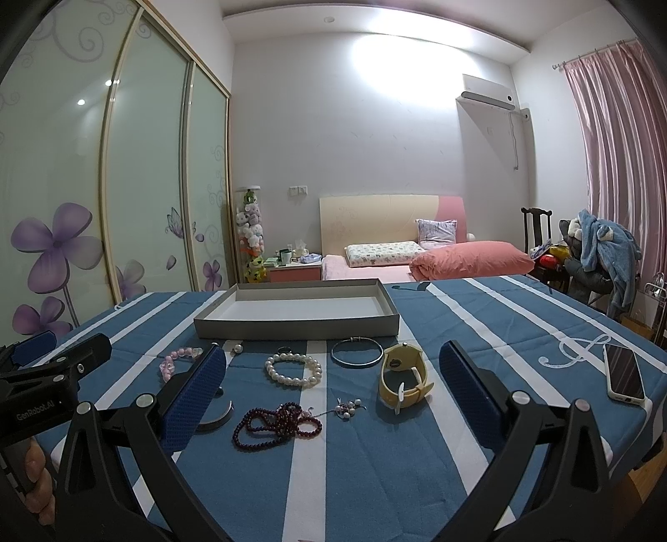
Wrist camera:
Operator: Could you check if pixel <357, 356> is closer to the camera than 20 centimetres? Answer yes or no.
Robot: No
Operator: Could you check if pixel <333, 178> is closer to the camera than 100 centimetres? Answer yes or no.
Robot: No
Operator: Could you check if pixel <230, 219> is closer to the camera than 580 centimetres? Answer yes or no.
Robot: Yes
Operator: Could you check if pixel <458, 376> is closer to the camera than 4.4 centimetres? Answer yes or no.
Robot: No
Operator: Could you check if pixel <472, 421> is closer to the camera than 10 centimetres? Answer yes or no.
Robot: Yes
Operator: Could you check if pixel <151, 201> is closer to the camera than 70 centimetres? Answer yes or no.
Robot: No
